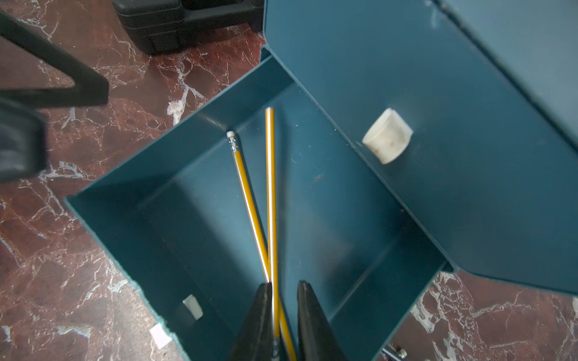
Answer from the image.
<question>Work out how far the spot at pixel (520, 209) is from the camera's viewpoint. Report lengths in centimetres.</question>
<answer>7.8</answer>
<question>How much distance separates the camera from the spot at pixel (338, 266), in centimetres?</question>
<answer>18.2</answer>
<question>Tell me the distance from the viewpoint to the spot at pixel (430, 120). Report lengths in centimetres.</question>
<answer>8.4</answer>
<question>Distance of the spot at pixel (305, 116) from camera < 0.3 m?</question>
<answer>yes</answer>
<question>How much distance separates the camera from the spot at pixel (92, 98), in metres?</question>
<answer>0.125</answer>
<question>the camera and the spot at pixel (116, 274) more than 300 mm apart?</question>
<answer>no</answer>
